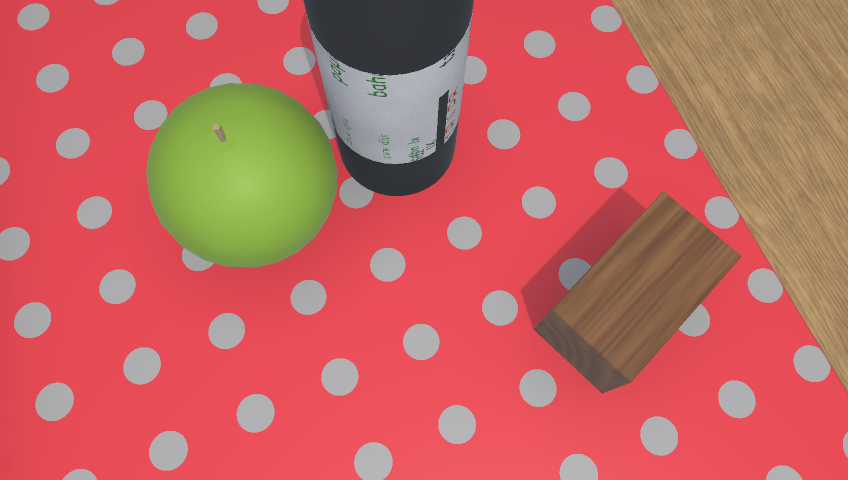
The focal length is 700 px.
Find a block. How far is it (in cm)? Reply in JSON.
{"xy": [637, 294], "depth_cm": 29.1}
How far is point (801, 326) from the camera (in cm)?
33.5
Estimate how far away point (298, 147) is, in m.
0.287
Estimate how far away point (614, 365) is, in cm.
28.2
